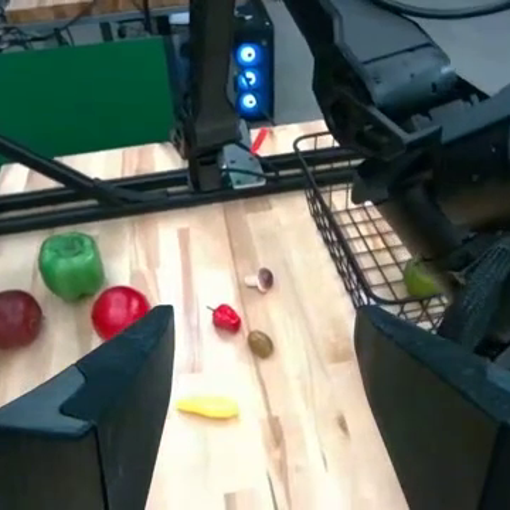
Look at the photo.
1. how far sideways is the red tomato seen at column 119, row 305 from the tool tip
left by 137 mm
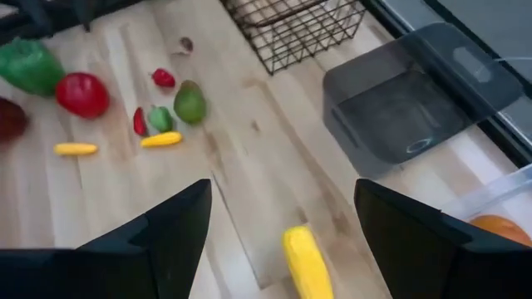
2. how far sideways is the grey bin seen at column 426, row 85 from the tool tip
right by 230 mm
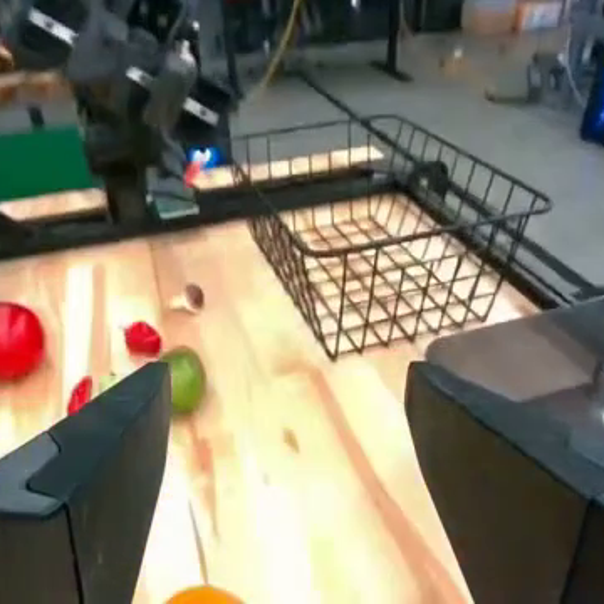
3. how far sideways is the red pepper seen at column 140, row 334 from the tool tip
left by 112 mm
